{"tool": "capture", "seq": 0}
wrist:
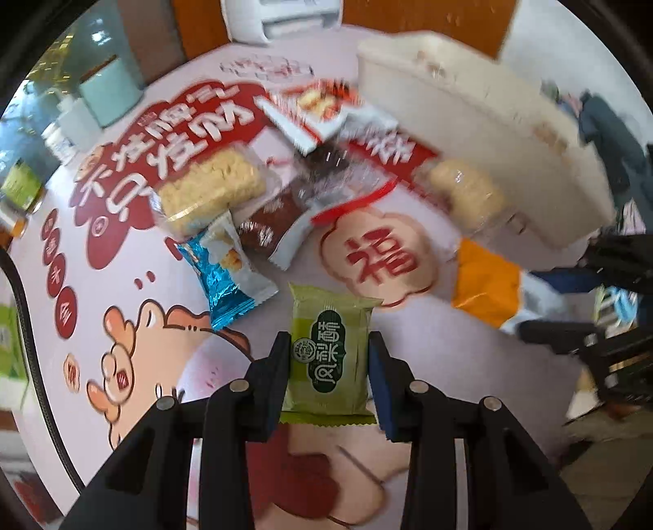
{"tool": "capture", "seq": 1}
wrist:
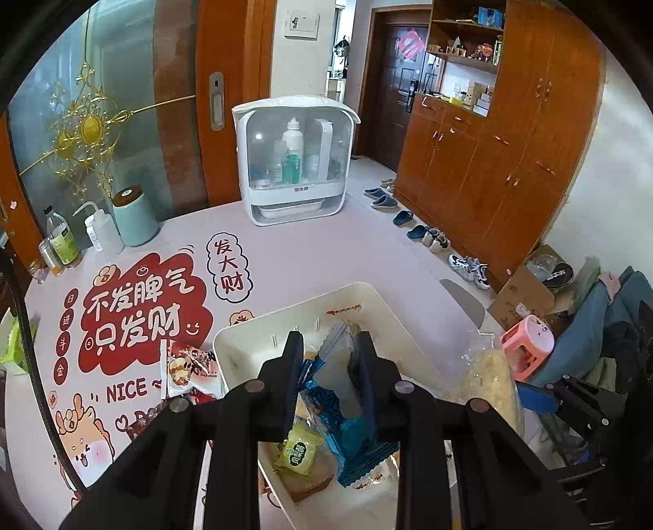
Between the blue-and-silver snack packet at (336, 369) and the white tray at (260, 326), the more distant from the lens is the white tray.
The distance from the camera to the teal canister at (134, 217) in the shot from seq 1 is 459mm.
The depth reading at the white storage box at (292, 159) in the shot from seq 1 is 514mm.
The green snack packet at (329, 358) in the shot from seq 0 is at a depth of 108mm.
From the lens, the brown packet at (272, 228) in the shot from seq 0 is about 169mm away.
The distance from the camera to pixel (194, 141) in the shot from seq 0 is 231mm.
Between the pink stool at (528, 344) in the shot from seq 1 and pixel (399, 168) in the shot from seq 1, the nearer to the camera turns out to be the pink stool at (528, 344) in the shot from seq 1.
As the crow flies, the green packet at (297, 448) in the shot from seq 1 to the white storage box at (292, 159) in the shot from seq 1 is 539mm.
